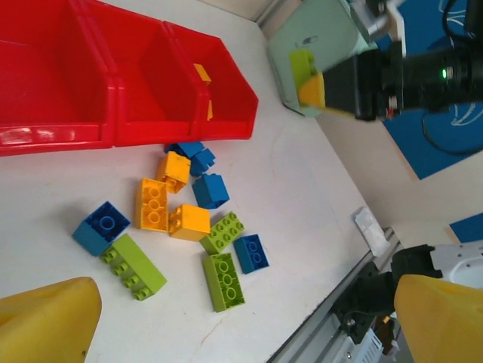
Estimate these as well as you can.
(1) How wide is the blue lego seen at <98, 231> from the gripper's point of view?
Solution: 31 mm
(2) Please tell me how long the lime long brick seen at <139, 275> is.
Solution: 60 mm
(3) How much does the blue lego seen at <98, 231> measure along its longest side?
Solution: 46 mm
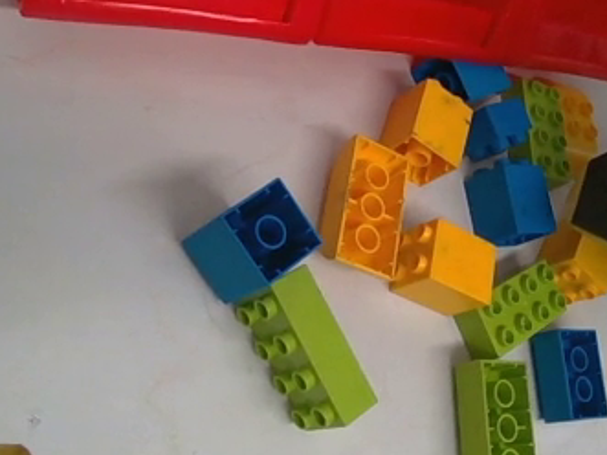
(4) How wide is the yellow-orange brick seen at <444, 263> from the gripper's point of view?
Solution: 47 mm
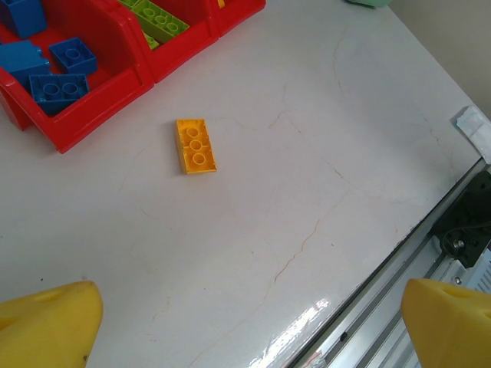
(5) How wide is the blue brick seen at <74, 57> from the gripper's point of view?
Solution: 34 mm
